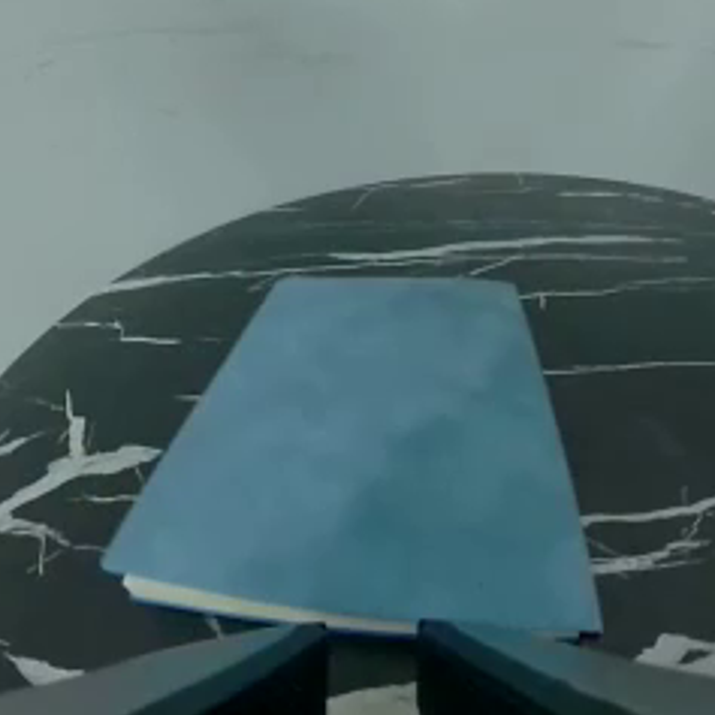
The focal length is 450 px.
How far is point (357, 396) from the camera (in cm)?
21.0
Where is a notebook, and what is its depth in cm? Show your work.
Location: (369, 463)
Endpoints: (164, 457), (562, 457)
Size in pixels = 562 − 164 = 398 px
Actual size ≈ 16.6 cm
Distance = focal length × actual size ÷ size in pixels = 450 × 16.6 ÷ 398 = 18.8 cm
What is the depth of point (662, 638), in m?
0.115
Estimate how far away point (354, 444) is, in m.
0.186
